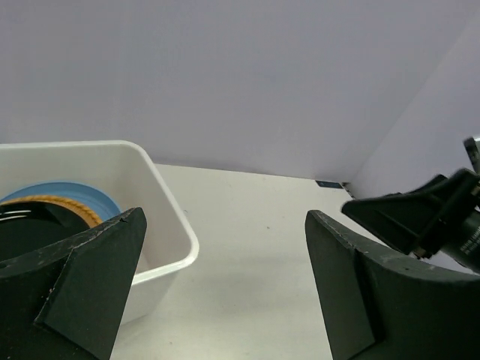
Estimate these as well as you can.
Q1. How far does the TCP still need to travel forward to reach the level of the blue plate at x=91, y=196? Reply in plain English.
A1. It's 20.4 centimetres.

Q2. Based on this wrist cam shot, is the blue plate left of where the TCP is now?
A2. Yes

